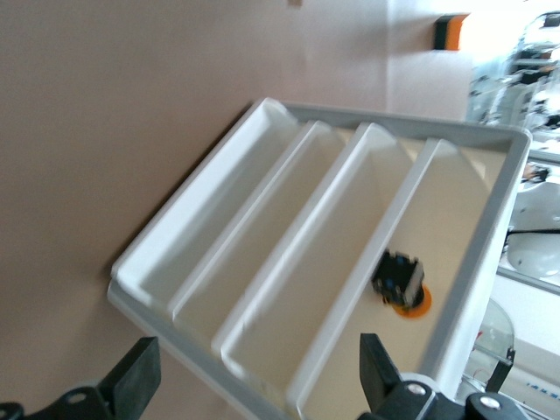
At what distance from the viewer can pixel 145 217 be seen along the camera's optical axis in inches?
13.48

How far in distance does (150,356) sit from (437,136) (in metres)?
0.298

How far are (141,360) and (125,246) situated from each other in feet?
0.749

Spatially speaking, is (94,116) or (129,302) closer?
(94,116)

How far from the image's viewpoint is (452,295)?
0.232m

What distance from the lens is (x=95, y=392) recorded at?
0.107m

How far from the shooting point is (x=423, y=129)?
32.3 centimetres

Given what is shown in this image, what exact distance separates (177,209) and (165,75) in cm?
12.9

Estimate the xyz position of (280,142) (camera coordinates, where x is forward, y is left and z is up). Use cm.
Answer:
(42.2, 0.3, 8.9)

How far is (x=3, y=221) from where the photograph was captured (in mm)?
249

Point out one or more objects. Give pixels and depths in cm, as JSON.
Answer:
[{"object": "orange-capped button", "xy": [423, 304], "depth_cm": 31.2}]

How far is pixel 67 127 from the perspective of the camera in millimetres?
265

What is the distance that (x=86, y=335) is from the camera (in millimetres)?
326

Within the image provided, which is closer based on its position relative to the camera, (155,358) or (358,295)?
(155,358)

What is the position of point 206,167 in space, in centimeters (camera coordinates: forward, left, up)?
(35.8, 8.0, 4.9)

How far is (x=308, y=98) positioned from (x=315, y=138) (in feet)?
0.494

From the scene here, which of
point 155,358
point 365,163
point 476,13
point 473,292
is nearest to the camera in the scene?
point 155,358

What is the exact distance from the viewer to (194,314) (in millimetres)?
288
